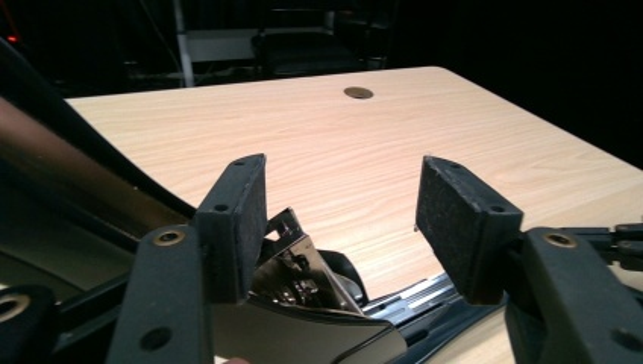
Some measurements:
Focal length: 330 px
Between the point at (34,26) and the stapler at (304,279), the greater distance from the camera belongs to the point at (34,26).
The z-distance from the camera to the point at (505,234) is 76 mm.
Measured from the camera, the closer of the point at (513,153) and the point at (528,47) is the point at (513,153).
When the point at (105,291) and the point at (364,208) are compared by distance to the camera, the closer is the point at (105,291).
